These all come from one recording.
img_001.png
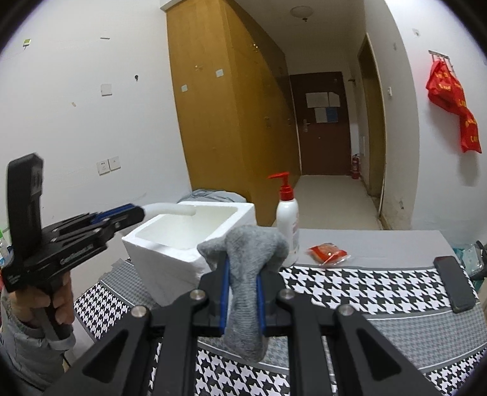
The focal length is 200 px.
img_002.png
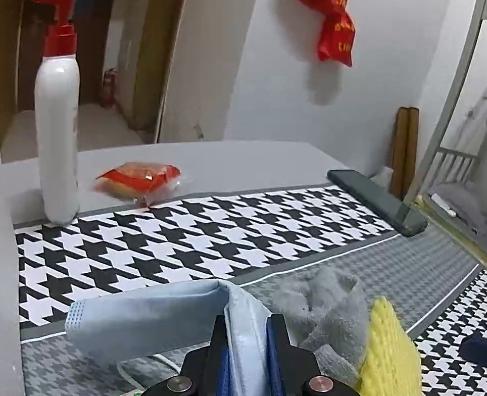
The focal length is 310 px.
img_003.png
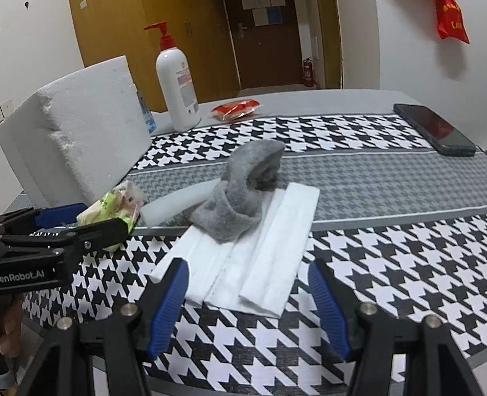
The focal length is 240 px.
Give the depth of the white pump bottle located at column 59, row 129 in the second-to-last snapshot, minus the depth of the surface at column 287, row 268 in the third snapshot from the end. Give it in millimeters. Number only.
-185
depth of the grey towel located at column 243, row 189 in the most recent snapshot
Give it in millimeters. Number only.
164
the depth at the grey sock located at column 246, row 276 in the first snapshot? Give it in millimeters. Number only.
95
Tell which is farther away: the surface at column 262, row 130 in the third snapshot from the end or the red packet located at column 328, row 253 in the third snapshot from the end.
surface at column 262, row 130 in the third snapshot from the end
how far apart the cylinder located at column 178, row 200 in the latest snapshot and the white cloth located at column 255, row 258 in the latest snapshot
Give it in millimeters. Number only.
79
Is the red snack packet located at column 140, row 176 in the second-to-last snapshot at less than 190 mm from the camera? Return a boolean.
False
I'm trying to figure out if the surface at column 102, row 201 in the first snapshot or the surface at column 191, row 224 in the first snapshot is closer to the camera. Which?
surface at column 191, row 224 in the first snapshot
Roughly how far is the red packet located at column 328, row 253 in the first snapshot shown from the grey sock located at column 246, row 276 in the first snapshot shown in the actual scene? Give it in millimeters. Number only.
349
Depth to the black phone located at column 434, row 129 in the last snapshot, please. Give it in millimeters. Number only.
248
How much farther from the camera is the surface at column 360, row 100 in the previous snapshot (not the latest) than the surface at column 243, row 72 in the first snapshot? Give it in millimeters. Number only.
313
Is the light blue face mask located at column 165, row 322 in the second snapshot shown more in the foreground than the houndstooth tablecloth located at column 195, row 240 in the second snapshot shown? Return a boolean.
True
